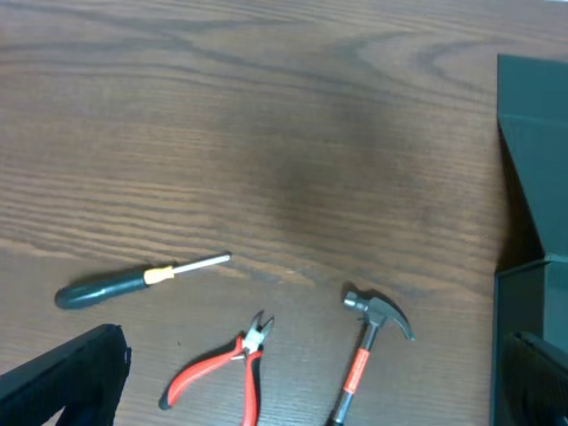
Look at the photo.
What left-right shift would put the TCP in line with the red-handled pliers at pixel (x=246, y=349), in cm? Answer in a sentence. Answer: Measured sideways from the fingers, the position of the red-handled pliers at pixel (x=246, y=349) is 5.8 centimeters to the left.
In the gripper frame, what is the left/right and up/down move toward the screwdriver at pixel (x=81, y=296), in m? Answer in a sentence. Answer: The alignment correction needed for the screwdriver at pixel (x=81, y=296) in gripper coordinates is 0.198 meters to the left and 0.132 meters down.
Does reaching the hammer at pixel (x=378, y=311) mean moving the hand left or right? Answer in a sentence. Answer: The lateral correction needed for the hammer at pixel (x=378, y=311) is to the right.
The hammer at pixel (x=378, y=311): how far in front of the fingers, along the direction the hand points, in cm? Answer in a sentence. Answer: Projected onto the approach axis, the distance from the fingertips to the hammer at pixel (x=378, y=311) comes to 18.7 centimeters.
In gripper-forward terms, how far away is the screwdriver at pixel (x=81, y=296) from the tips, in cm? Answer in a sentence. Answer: The screwdriver at pixel (x=81, y=296) lies ahead of the gripper tips, along the gripper axis, by 18.7 centimeters.
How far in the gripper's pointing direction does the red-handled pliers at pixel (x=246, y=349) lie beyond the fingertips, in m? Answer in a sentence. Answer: Projected onto the approach axis, the distance from the fingertips to the red-handled pliers at pixel (x=246, y=349) comes to 0.168 meters.
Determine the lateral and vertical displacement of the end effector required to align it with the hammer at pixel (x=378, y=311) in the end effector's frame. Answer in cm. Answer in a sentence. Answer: The alignment correction needed for the hammer at pixel (x=378, y=311) in the gripper's frame is 5.3 centimeters to the right and 14.7 centimeters down.
